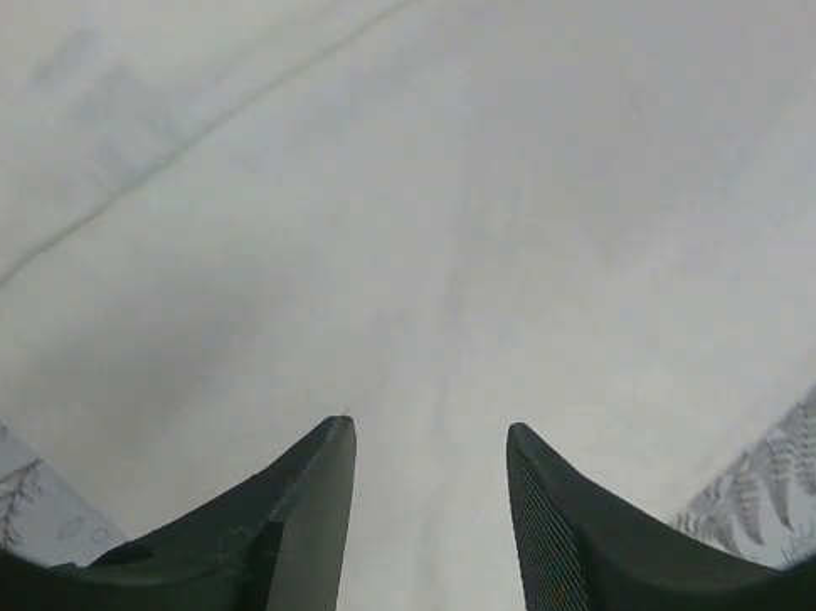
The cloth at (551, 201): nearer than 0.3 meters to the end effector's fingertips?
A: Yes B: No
A: Yes
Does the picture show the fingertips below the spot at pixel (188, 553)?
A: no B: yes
A: no
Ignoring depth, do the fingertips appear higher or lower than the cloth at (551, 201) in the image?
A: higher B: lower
B: lower
